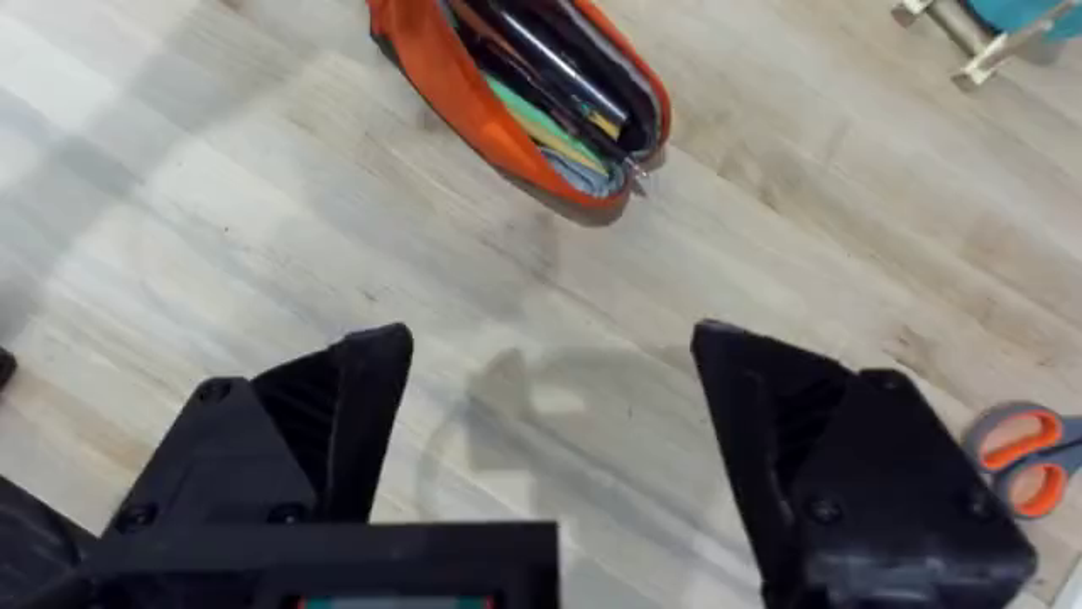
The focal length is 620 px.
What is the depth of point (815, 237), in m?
0.452
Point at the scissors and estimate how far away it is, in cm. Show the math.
Position in the image: (1042, 454)
Edges: (1022, 403), (1022, 516)
Apparent size = 516 − 403 = 113 px
Actual size ≈ 8.0 cm
Depth = focal length × actual size ÷ apparent size = 620 × 8.0 ÷ 113 = 43.9 cm
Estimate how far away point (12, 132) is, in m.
0.439
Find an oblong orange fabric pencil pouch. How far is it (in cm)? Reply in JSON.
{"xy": [535, 78], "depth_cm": 41.3}
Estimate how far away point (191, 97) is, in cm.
44.5
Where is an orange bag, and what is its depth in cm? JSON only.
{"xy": [415, 34], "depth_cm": 38.7}
